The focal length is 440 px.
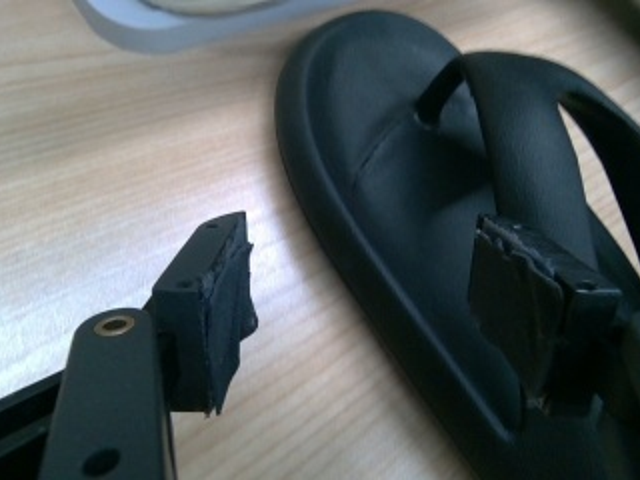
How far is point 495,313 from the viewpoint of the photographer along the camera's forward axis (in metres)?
0.092

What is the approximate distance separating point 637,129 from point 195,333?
162 mm

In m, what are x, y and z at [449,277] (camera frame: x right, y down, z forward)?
(0.046, 0.013, 0.154)

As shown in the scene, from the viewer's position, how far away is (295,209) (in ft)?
0.536

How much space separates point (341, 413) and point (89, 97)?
14.0 cm

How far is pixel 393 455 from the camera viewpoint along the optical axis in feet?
0.460

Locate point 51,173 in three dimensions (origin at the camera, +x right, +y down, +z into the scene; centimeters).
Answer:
(-8.7, -2.2, 14.0)

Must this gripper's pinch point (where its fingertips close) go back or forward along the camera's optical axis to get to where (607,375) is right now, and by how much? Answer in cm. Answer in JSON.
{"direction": "back", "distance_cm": 4.2}

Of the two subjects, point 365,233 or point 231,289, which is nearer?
point 231,289

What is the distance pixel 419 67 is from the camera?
192 millimetres

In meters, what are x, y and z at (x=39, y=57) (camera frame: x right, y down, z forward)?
(-0.100, -0.065, 0.154)

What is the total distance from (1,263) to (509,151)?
154 mm

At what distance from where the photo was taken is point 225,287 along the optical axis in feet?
0.266

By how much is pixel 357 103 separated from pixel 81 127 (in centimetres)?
10.1

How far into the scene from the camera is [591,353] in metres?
0.072

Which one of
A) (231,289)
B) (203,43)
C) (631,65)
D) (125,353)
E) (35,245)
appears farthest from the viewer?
(631,65)

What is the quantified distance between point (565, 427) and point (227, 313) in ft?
0.262

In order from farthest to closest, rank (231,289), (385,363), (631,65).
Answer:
(631,65) → (385,363) → (231,289)

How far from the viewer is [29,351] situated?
119 millimetres

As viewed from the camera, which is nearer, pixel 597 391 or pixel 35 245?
pixel 597 391

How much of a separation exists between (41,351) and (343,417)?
0.091m

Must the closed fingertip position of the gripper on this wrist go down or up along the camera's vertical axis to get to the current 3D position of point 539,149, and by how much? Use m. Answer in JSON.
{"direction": "up", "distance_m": 0.029}

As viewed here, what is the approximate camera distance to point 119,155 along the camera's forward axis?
14.9 cm

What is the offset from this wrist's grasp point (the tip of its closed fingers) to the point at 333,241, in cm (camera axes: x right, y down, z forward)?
(-0.5, -0.2, 3.5)

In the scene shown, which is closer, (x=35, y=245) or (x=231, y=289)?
(x=231, y=289)

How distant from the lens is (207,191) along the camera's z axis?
0.155 meters

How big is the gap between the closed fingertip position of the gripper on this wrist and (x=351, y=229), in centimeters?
3.0
